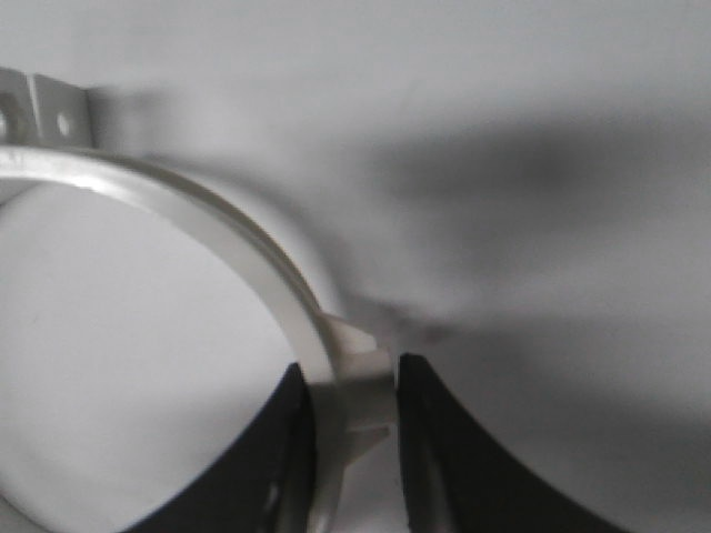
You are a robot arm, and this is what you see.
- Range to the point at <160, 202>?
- 95 mm.
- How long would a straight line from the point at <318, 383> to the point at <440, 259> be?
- 57 mm.
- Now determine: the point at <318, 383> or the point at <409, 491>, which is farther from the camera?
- The point at <318, 383>.
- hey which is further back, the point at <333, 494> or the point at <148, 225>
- The point at <148, 225>.
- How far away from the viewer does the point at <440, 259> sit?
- 141 mm.
